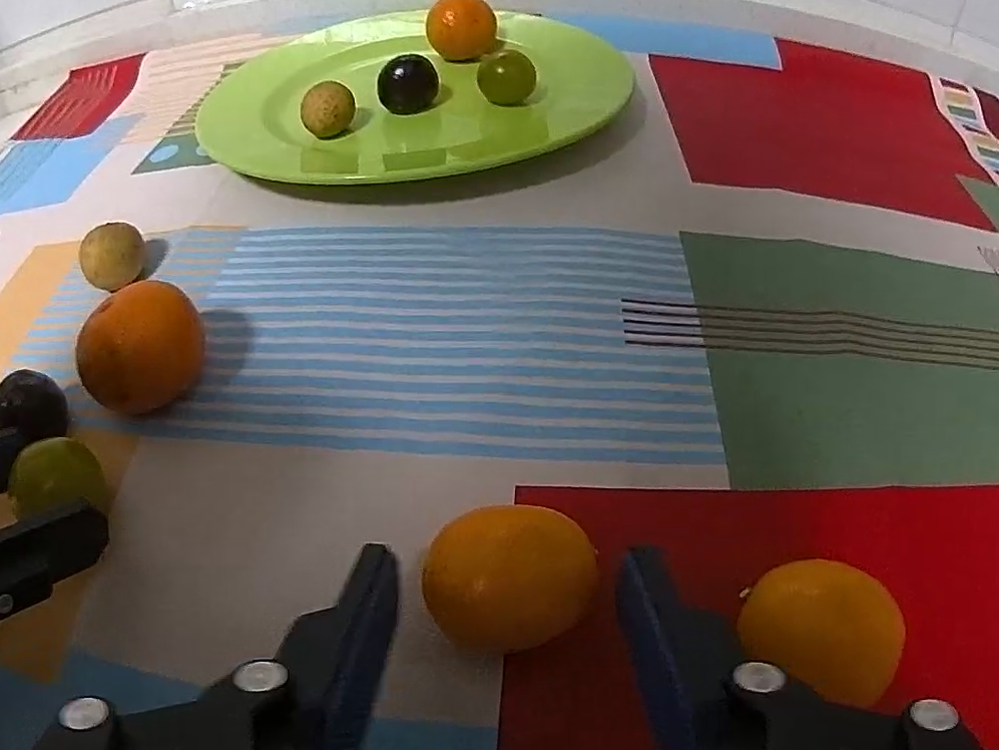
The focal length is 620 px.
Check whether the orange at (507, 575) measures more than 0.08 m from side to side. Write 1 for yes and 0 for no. 0
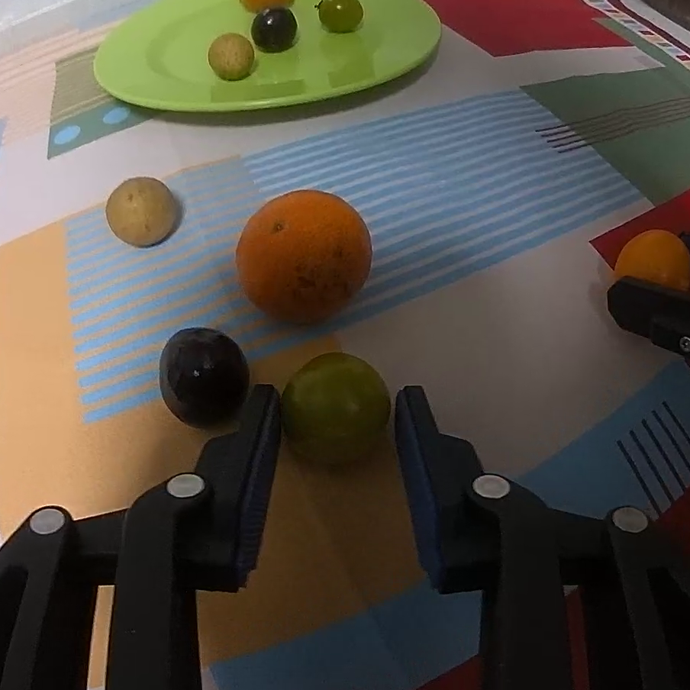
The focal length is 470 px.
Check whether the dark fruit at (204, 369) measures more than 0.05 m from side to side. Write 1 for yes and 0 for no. 0
